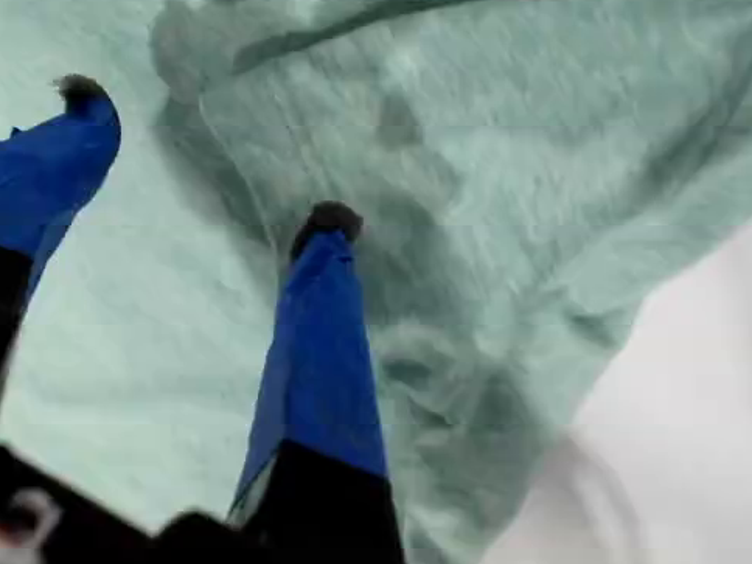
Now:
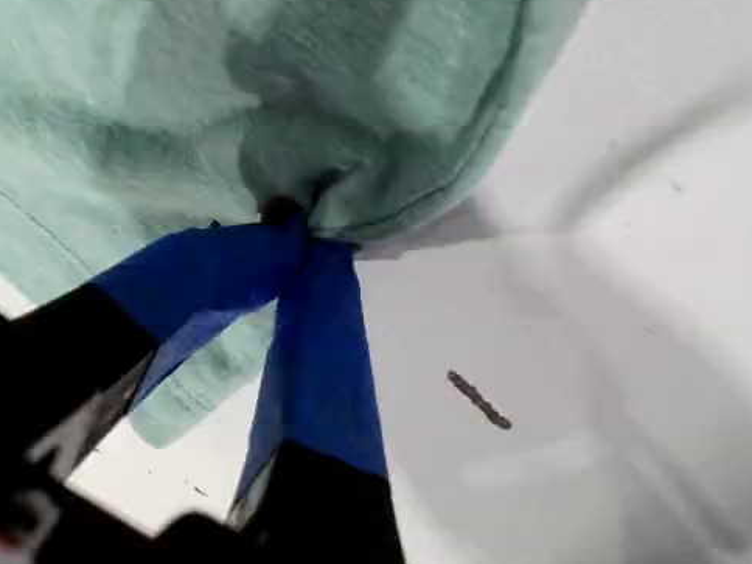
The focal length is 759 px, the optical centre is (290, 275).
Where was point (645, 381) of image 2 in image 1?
out of view
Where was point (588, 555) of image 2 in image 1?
out of view
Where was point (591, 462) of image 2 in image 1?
out of view
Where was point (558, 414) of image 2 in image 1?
out of view
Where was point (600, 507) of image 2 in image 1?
out of view
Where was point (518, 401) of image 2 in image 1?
out of view
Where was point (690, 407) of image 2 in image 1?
out of view
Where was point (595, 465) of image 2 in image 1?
out of view
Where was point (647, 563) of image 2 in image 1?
out of view
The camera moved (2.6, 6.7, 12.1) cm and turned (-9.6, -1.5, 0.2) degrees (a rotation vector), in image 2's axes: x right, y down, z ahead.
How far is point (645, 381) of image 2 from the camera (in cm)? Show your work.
In image 1: out of view, so can't triangulate
Depth ≈ 14.6 cm
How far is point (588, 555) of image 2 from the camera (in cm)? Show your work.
In image 1: out of view, so can't triangulate
Depth ≈ 17.9 cm
